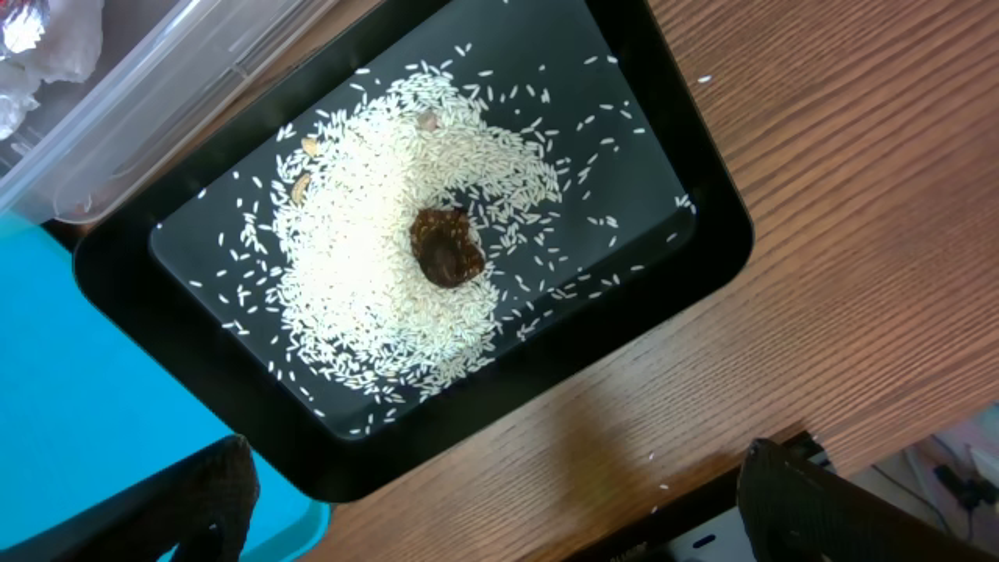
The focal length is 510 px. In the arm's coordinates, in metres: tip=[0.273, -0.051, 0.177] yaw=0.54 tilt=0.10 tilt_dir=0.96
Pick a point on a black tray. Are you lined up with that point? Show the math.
Black tray: at (337, 462)
Going straight down, the gripper lands at: (465, 214)
Offset right in the image ≈ -0.081 m
Offset up in the image ≈ -0.149 m
Image right, in the arm's axes = (cos(yaw), sin(yaw)) = (cos(0.54), sin(0.54)) = (0.858, 0.514)
Image up, in the arm's axes = (-sin(yaw), cos(yaw)) = (-0.514, 0.858)
Move = offset right * image right + offset up * image up = -0.081 * (0.858, 0.514) + (-0.149) * (-0.514, 0.858) = (0.007, -0.169) m
Target = tip + move = (0.273, -0.051) + (0.007, -0.169) = (0.280, -0.220) m
Length of the move = sqrt(0.007^2 + (-0.169)^2) = 0.169 m
Lined up (within 0.02 m)? 0.169 >= 0.02, so no
